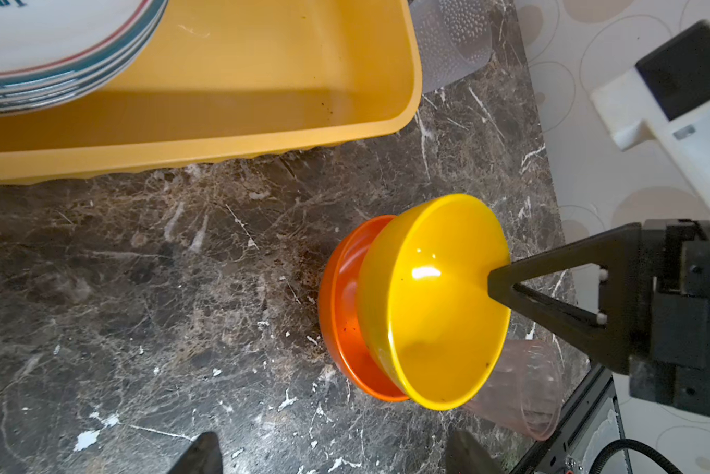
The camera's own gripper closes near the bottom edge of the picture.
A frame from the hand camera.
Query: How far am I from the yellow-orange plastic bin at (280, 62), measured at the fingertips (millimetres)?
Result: About 250 mm.
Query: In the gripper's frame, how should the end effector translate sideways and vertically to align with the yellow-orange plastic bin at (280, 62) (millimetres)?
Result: 35 mm to the left, 89 mm up.
